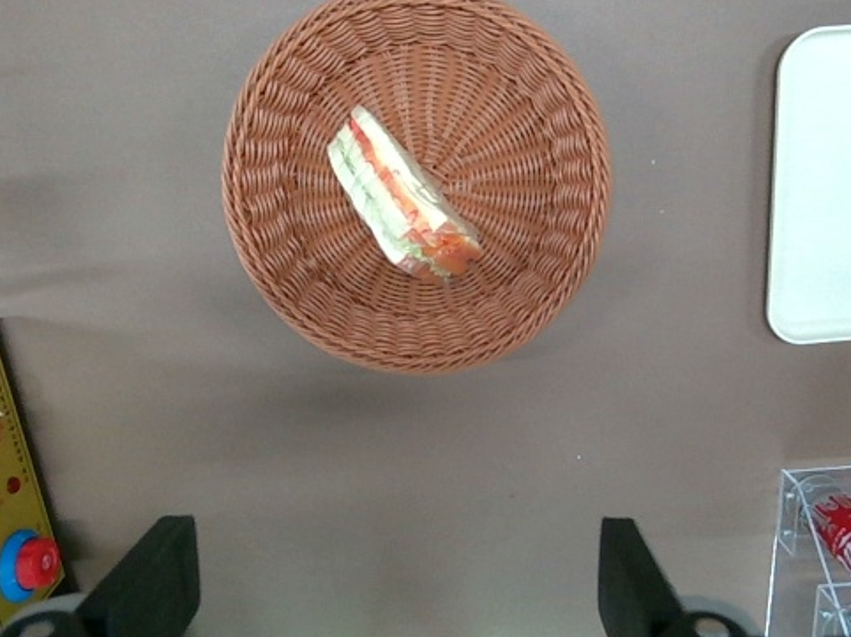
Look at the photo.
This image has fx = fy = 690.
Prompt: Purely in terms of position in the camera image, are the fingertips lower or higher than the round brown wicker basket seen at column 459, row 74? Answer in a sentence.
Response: In the camera image, the fingertips appear lower than the round brown wicker basket seen at column 459, row 74.

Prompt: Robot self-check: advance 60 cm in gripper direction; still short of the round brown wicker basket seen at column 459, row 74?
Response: no

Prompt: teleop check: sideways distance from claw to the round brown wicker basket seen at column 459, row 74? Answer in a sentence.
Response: The left/right gap between the gripper fingers and the round brown wicker basket seen at column 459, row 74 measures 0.7 in right.

